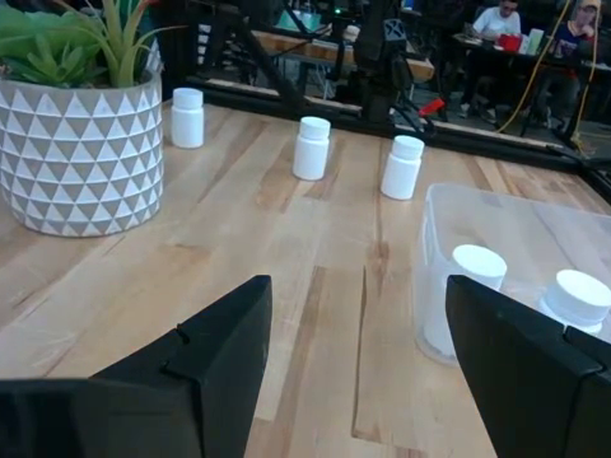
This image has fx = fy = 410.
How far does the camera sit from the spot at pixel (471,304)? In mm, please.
About 88 mm
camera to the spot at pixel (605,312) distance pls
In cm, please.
About 23.9 cm
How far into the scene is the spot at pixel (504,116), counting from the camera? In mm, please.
About 3728 mm
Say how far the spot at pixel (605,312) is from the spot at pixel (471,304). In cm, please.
About 21.3 cm
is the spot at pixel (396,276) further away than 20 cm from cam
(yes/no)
Yes
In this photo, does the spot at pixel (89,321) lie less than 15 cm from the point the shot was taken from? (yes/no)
No
